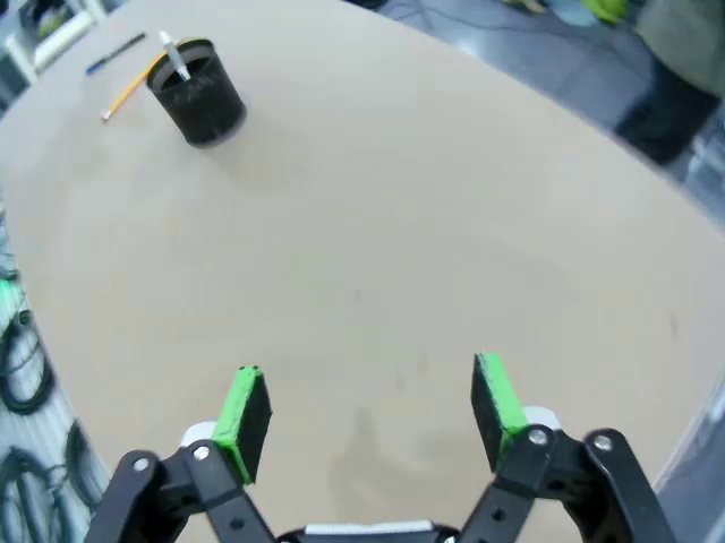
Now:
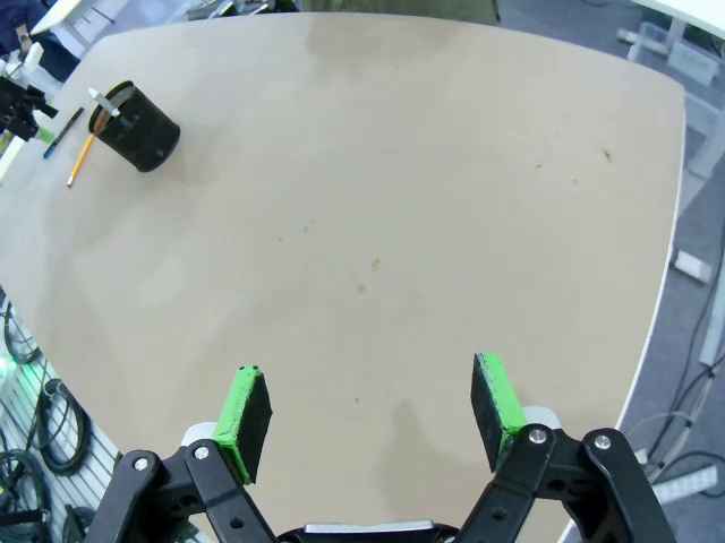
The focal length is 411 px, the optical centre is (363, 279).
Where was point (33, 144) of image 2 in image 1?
[83, 50]
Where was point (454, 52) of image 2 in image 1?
[568, 149]
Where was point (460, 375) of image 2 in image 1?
[471, 500]
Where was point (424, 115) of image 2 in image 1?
[519, 212]
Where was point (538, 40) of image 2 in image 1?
[651, 168]
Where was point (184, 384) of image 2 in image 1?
[180, 407]
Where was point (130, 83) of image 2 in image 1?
[209, 43]
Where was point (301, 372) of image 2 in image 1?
[314, 446]
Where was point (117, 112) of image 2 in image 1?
[184, 71]
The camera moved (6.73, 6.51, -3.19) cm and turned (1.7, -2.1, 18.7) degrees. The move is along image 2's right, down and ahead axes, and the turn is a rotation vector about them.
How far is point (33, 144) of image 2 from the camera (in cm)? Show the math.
In image 1: (83, 50)
Lens distortion: too large to triangulate
Depth ≈ 68.5 cm
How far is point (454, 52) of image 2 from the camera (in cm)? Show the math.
In image 1: (568, 149)
Lens distortion: too large to triangulate
Depth ≈ 38.9 cm
